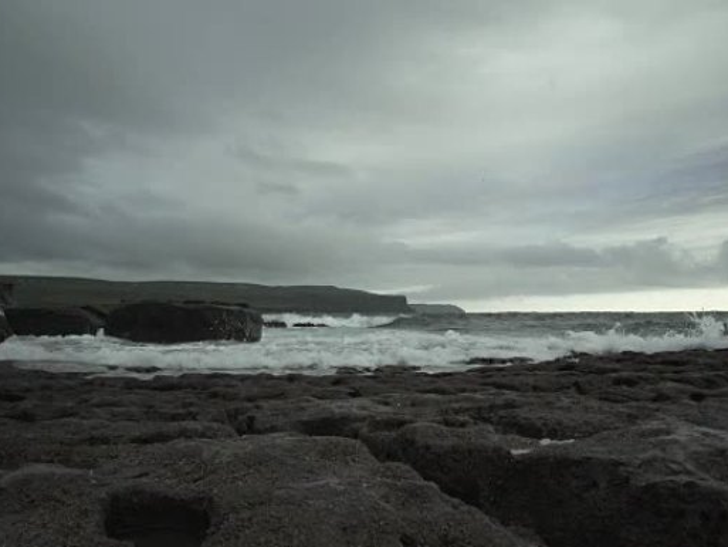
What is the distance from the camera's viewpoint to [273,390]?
8934mm

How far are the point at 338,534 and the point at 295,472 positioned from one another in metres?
1.01

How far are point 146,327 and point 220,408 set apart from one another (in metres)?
19.9

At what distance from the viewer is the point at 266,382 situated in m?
10.4

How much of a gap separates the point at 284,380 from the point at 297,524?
801cm

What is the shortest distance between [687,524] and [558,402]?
3.58m

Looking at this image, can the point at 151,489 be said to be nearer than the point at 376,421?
Yes

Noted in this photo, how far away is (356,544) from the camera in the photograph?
120 inches

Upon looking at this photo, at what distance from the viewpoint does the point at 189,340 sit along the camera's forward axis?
2535 centimetres

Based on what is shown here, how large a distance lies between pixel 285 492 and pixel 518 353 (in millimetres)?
17804

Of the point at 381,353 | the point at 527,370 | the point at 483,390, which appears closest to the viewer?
the point at 483,390

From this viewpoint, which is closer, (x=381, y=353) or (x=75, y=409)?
(x=75, y=409)

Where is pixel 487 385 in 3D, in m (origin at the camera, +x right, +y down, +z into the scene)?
(2.04, 1.86, 9.75)

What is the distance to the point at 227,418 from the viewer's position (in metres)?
6.78

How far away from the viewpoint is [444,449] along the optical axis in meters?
4.67

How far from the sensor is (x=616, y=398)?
7944 millimetres

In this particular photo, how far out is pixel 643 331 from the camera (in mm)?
37995

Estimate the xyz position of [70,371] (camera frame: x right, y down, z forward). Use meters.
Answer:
(-6.86, 2.29, 13.63)

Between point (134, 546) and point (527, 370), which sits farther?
point (527, 370)

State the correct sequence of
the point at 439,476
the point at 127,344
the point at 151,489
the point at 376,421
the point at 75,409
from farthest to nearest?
the point at 127,344 > the point at 75,409 > the point at 376,421 > the point at 439,476 > the point at 151,489

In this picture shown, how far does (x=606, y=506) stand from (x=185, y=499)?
2652 mm

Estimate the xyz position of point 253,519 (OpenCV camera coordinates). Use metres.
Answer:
(-0.62, 1.38, 3.29)

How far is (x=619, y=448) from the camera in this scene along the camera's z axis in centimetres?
432
